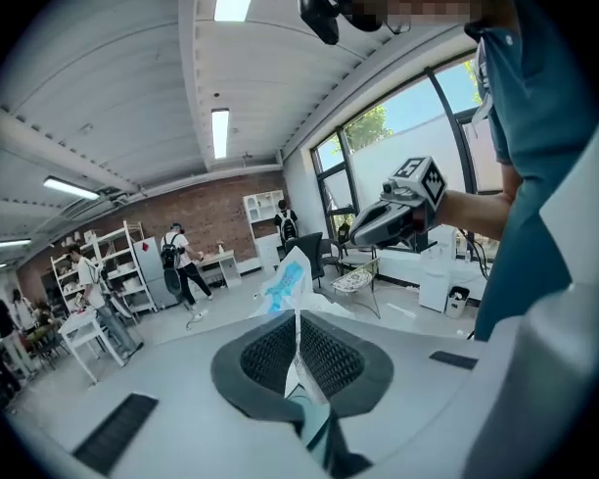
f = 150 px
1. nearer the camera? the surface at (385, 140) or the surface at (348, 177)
surface at (385, 140)
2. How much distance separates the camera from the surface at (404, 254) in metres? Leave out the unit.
2.09
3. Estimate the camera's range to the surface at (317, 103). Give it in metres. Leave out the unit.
2.23
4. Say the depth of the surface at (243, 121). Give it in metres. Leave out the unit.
2.29
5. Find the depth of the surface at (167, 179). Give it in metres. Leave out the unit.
3.13
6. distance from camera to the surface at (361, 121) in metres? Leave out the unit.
2.24
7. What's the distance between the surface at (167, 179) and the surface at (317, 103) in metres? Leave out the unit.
4.23
